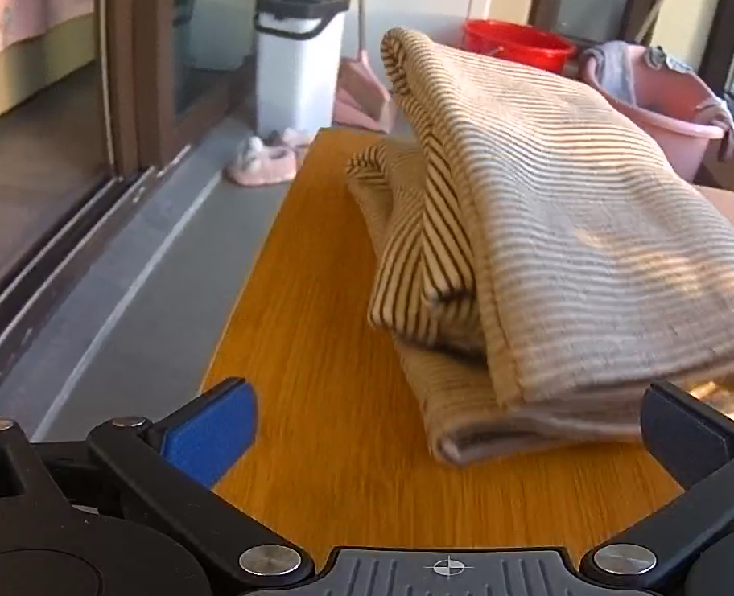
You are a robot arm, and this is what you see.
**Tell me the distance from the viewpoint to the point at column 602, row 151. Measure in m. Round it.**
0.24

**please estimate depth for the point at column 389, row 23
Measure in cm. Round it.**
182

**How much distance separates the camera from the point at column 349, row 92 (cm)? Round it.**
174

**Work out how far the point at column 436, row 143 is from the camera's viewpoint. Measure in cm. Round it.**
23

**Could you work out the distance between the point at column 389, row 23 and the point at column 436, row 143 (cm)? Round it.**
179

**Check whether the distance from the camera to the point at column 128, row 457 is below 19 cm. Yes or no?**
yes

